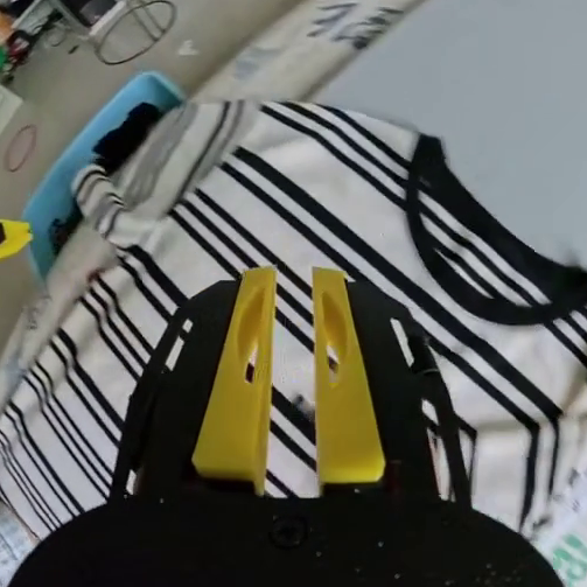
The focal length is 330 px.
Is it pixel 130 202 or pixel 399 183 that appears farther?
pixel 130 202

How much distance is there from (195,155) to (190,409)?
367 millimetres

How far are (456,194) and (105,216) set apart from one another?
0.397 meters

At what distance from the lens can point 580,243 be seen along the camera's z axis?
10.42 inches

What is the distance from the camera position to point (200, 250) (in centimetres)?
33.9

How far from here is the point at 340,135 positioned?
0.320m

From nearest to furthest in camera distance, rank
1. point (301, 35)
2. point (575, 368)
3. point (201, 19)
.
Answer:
point (575, 368), point (301, 35), point (201, 19)

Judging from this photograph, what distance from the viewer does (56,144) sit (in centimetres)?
114.0

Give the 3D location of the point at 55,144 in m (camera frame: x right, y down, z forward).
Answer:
(-1.058, -0.650, 1.142)

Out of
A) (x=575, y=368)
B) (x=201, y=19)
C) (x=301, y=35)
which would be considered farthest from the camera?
(x=201, y=19)

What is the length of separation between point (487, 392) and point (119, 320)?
1.296ft

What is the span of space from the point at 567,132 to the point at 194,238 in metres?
0.456

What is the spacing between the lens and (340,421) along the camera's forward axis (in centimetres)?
6.9

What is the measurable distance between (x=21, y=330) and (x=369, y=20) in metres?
0.684

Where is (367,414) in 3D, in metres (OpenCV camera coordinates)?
(0.016, 0.027, 0.069)

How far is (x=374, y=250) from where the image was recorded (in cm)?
30.2

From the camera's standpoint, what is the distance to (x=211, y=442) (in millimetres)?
65

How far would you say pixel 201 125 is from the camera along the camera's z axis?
1.242 ft

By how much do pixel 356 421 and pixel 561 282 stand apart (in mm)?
321

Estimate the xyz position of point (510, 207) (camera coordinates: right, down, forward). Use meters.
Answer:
(0.220, -0.086, 0.283)

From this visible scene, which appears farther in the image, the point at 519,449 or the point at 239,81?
the point at 239,81

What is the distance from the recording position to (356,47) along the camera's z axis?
34.4 cm
